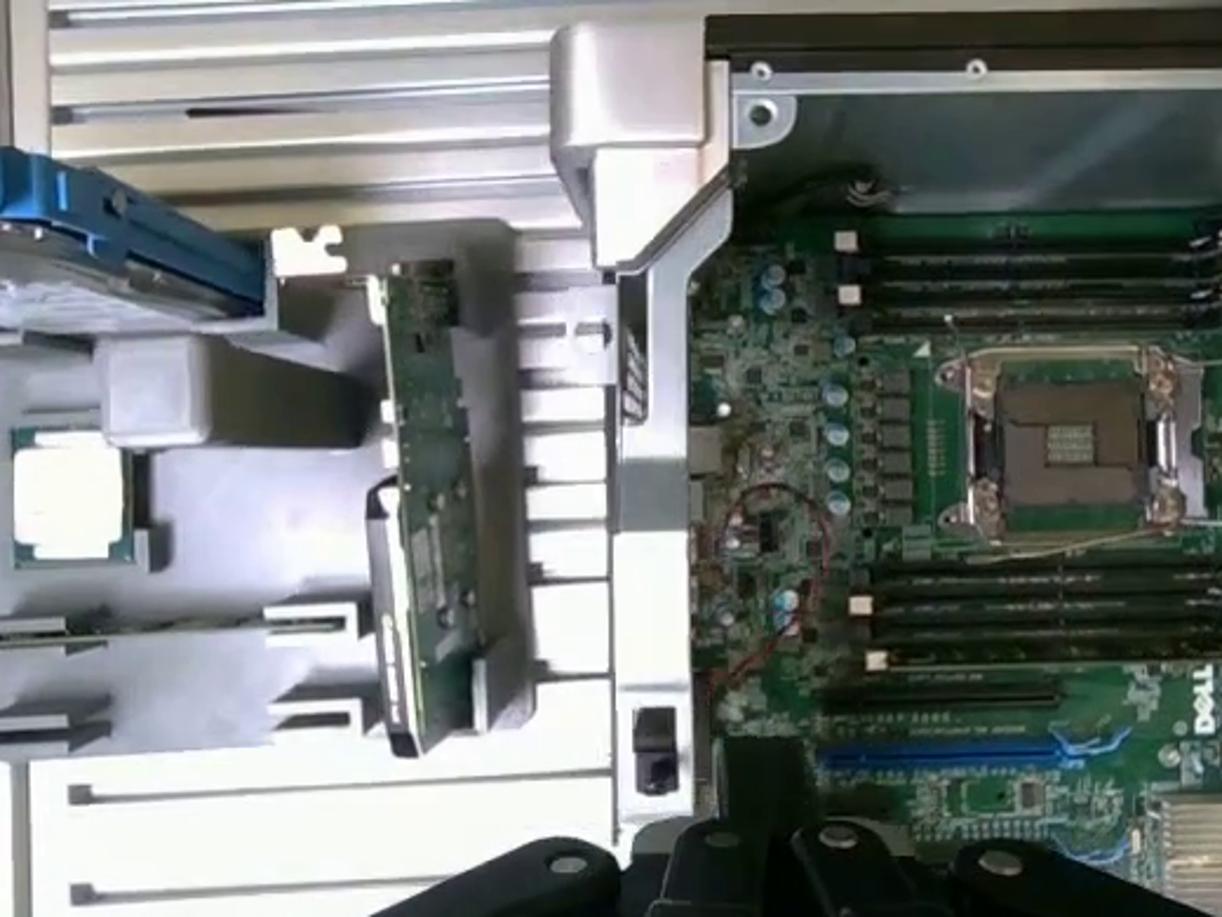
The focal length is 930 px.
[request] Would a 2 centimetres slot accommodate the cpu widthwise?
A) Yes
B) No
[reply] B
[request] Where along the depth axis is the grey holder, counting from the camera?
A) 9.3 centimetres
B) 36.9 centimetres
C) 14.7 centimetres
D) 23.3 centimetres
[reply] D
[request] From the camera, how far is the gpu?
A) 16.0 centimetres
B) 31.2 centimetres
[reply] B
